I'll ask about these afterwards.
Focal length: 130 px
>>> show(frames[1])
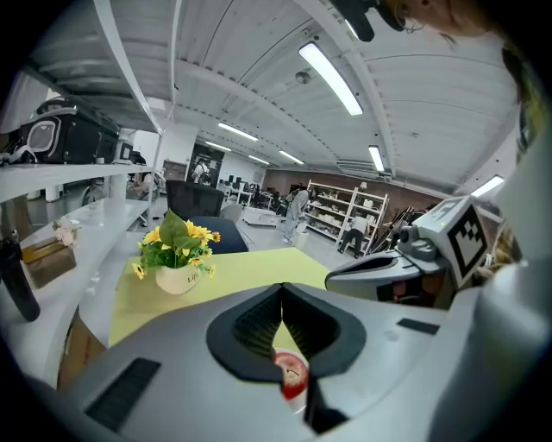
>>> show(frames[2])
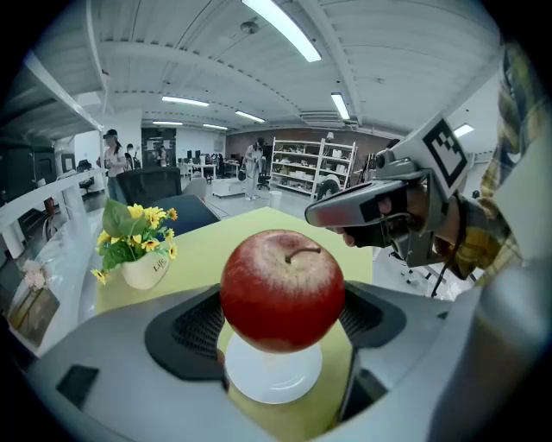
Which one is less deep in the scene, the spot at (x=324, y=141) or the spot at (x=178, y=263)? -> spot at (x=178, y=263)
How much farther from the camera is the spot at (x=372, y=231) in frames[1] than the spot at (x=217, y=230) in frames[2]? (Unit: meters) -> 3.02
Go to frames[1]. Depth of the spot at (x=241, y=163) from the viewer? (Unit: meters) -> 5.03
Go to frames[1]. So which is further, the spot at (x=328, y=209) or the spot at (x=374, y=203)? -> spot at (x=328, y=209)
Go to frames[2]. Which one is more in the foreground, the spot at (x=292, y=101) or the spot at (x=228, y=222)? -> spot at (x=228, y=222)
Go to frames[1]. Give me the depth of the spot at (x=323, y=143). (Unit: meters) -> 3.42
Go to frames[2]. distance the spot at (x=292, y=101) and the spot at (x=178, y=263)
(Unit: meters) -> 4.46
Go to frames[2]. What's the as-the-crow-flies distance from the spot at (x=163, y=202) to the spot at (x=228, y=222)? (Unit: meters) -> 0.40
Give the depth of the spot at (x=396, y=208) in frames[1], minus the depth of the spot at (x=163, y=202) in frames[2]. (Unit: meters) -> 2.65
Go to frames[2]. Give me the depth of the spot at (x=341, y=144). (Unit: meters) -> 3.65
